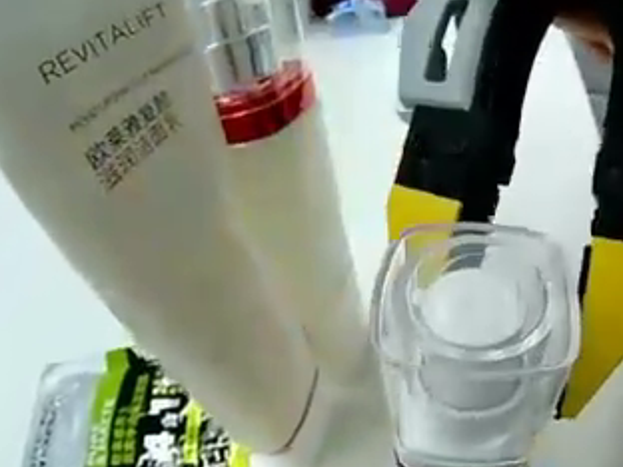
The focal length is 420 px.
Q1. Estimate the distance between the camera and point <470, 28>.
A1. Roughly 96 millimetres

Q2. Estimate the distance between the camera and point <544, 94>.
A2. Roughly 388 millimetres

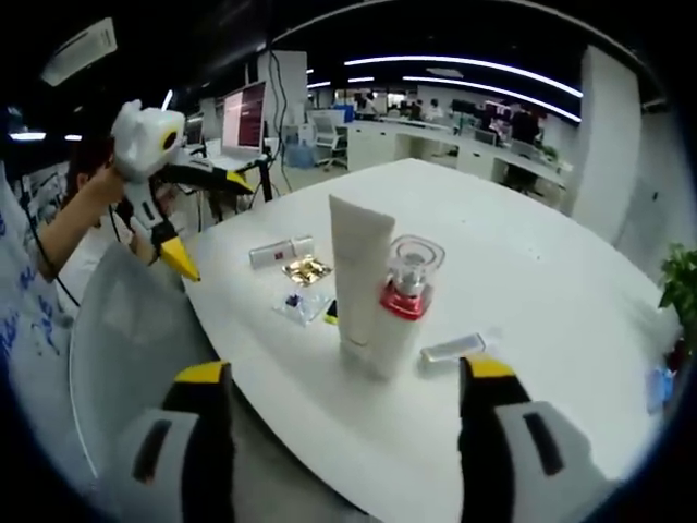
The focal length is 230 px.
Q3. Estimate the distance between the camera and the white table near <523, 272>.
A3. Roughly 371 millimetres

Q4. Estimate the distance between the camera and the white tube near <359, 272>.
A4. Roughly 184 millimetres

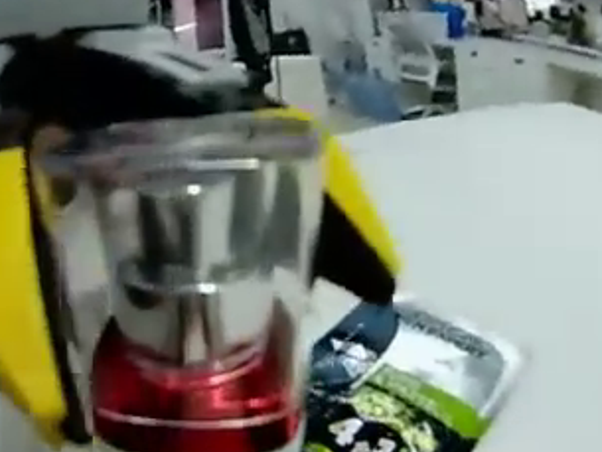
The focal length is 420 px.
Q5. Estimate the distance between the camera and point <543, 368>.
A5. Roughly 205 millimetres

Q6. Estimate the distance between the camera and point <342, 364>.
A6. Roughly 226 millimetres

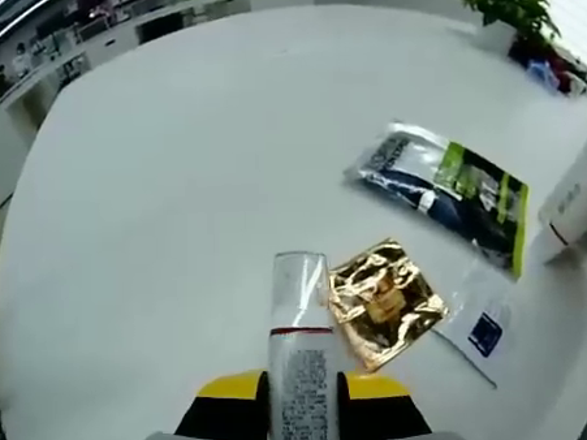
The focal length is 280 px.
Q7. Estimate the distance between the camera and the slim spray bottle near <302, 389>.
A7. Roughly 91 millimetres

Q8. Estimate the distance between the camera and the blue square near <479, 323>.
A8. Roughly 135 millimetres

